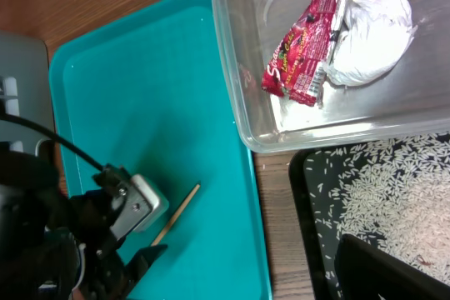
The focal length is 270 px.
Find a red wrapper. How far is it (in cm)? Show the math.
Pixel: (293, 76)
Opposite edges: (282, 40), (327, 55)
Size in the image = sqrt((327 - 282)**2 + (55 - 40)**2) = 47 px
Physical size ~ 4.5 cm
Depth = focal length * physical size / size in the image = 270 * 4.5 / 47 = 25.9 cm
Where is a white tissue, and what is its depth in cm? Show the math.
Pixel: (372, 45)
Opposite edges: (342, 32), (402, 53)
Size in the image = sqrt((402 - 342)**2 + (53 - 32)**2) = 64 px
Physical size ~ 5.1 cm
Depth = focal length * physical size / size in the image = 270 * 5.1 / 64 = 21.5 cm
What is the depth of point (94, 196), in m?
0.266
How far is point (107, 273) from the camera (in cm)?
25.4
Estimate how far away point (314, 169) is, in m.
0.288
